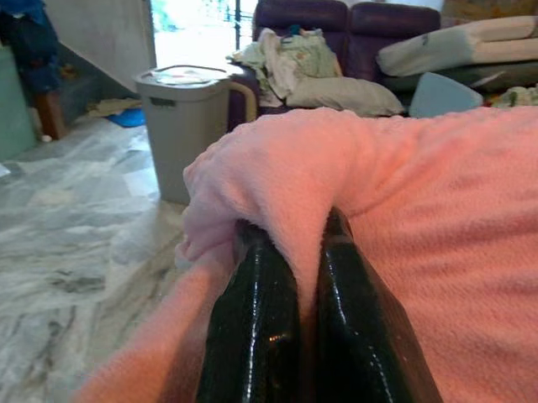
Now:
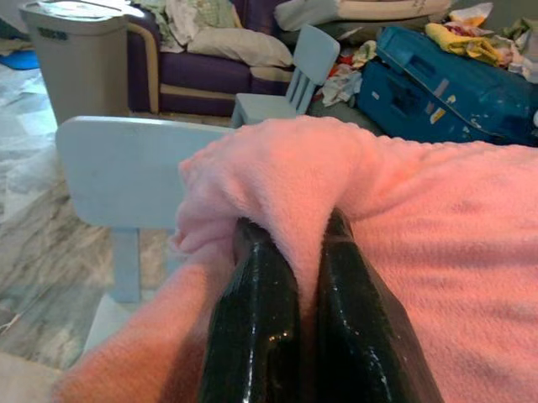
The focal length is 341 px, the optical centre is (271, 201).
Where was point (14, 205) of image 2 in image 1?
[115, 278]
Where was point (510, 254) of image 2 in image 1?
moved
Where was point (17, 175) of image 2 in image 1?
[119, 242]
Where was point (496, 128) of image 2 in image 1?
out of view
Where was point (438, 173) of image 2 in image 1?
moved
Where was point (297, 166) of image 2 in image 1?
moved
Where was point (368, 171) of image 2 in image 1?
moved
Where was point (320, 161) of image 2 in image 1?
moved
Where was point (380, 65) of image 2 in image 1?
out of view
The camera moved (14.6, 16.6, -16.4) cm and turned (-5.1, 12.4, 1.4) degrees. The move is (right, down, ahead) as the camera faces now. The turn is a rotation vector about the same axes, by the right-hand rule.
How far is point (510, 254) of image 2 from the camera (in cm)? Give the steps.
In image 1: it moved, so can't triangulate
Depth by eye ≈ 9.0 cm
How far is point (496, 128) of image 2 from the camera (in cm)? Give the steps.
In image 1: out of view, so can't triangulate
Depth by eye ≈ 79.1 cm
